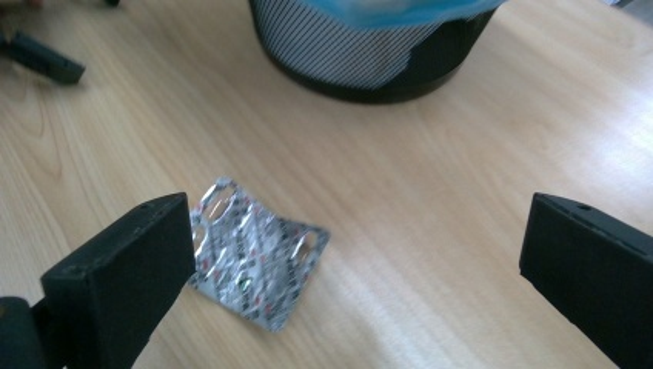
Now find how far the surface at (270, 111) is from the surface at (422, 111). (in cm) About 11.6 centimetres
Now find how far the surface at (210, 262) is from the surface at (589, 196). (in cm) About 24.9 centimetres
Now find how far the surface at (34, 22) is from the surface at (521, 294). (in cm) About 42.2 centimetres
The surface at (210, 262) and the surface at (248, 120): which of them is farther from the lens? The surface at (248, 120)
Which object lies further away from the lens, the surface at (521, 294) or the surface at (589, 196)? The surface at (589, 196)
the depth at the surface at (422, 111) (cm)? About 25.6 centimetres
